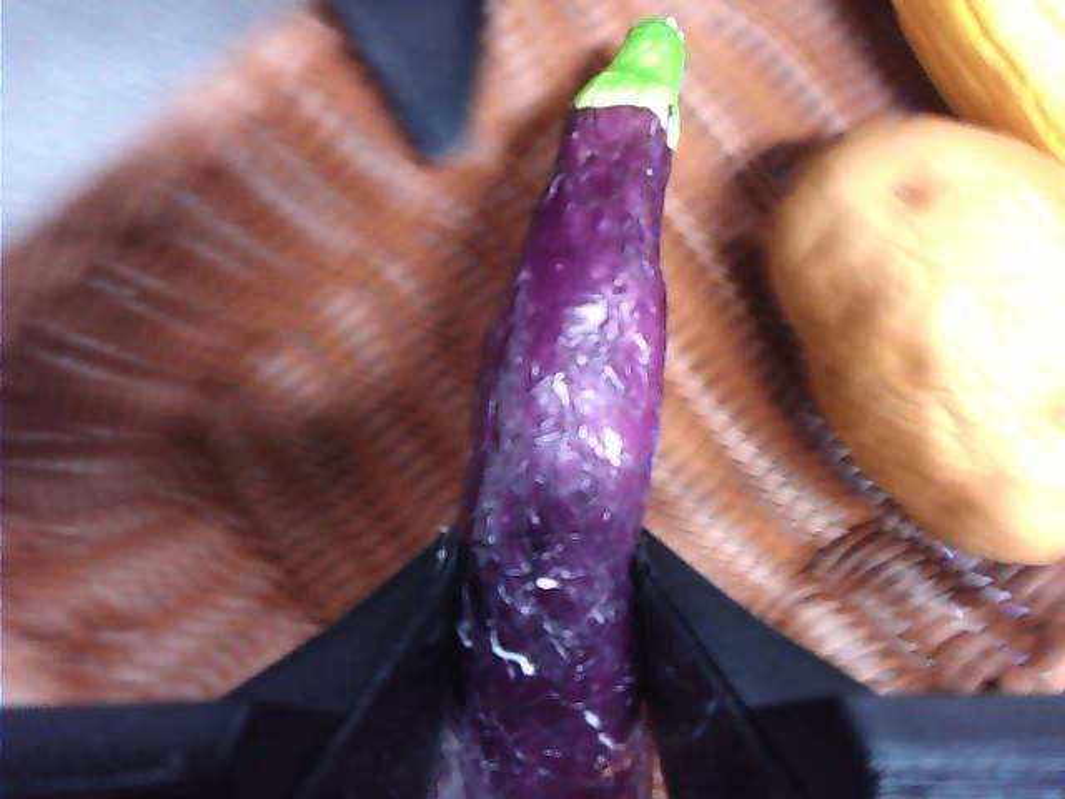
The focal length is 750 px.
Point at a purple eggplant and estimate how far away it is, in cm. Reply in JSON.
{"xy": [549, 724], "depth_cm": 11.0}
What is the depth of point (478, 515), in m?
0.11
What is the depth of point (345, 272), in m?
0.17
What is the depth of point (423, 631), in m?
0.09
